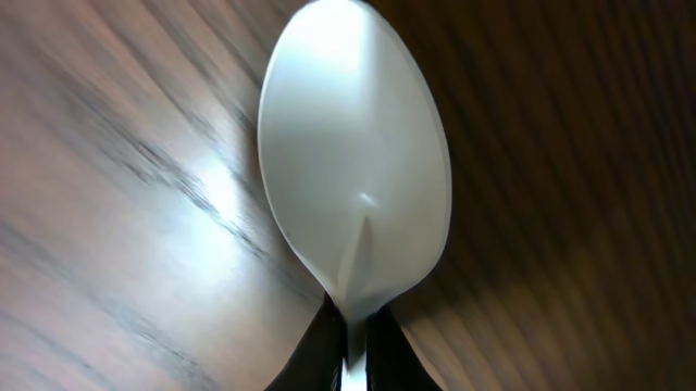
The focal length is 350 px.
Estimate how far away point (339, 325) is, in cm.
8.2
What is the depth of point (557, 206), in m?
0.083
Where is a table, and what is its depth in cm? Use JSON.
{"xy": [109, 217], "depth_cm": 8.1}
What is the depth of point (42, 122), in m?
0.071
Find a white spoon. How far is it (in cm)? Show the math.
Pixel: (353, 163)
Opposite edges: (275, 216), (448, 159)
Span in the image = √((448 - 275)² + (216 - 159)²) = 182 px
Real span ≈ 4.0 cm
Depth = focal length × real span / span in the image = 350 × 4.0 / 182 = 7.7 cm
